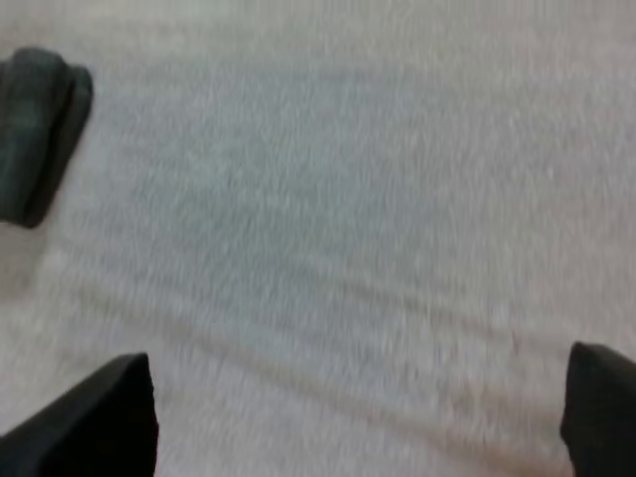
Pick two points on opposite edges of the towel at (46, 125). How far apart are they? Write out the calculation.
True span: about 14.7 cm
Edges: (46, 50), (46, 212)
Span in pixels = 212 - 50 = 162 px
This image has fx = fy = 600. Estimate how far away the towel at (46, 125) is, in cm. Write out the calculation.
Depth = focal length * true span / span in pixels = 600 * 14.7 / 162 = 54.4 cm
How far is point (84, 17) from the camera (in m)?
0.636
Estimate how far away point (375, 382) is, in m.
0.407
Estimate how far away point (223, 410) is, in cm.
43.1
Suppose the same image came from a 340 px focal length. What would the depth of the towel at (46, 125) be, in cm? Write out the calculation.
Depth = focal length * true span / span in pixels = 340 * 14.7 / 162 = 30.9 cm
